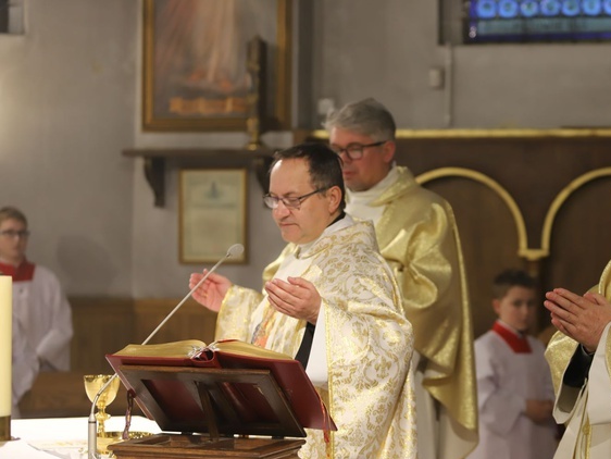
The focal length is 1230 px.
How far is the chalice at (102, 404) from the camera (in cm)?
320.5
